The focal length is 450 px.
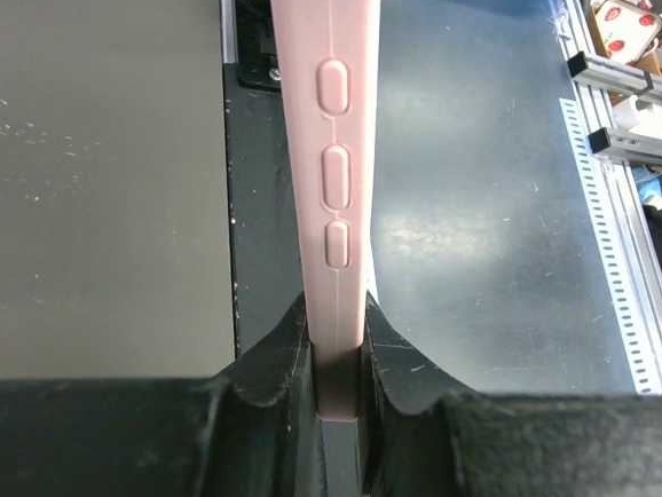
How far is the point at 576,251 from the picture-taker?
54.5 centimetres

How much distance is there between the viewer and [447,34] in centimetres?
55.1

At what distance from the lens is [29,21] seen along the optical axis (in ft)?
1.113

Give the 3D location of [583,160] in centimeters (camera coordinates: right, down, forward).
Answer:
(34.7, -12.1, 60.7)

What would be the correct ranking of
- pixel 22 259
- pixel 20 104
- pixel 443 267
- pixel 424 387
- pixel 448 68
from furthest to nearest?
pixel 448 68, pixel 443 267, pixel 20 104, pixel 22 259, pixel 424 387

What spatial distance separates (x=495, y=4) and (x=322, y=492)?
0.642m

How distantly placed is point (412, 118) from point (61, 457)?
491 mm

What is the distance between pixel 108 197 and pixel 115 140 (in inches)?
1.88

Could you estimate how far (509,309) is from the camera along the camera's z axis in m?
0.467

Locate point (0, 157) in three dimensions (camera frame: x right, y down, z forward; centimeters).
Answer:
(-22.7, -6.3, 30.5)

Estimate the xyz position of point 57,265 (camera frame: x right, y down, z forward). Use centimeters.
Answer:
(-18.6, 1.1, 30.3)

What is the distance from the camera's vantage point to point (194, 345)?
327 millimetres

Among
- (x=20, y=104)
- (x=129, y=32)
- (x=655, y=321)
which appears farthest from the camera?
(x=655, y=321)

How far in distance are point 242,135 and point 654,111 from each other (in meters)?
0.707

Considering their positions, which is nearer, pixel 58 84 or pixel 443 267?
pixel 58 84

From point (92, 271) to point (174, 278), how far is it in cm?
5.5

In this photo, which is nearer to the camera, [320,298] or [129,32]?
[320,298]

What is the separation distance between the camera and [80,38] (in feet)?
1.156

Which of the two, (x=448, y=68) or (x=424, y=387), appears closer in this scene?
(x=424, y=387)

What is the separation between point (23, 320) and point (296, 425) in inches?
11.30

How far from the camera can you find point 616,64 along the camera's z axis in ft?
2.201

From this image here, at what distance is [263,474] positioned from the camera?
0.059 m

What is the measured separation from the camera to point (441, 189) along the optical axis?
1.551 ft
